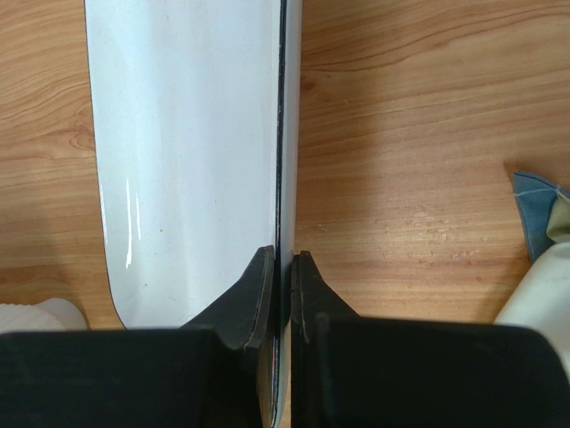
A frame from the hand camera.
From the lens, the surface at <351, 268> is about 24.0 centimeters away.
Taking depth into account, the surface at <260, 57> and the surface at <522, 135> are 14.0 centimeters apart.
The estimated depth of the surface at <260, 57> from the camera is 18.8 centimeters.
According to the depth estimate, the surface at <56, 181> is 26.2 centimeters from the camera.
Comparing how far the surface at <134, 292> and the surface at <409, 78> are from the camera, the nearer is the surface at <409, 78>.
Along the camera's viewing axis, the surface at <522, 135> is 19.8 centimeters out.
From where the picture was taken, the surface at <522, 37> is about 18.5 centimeters away.
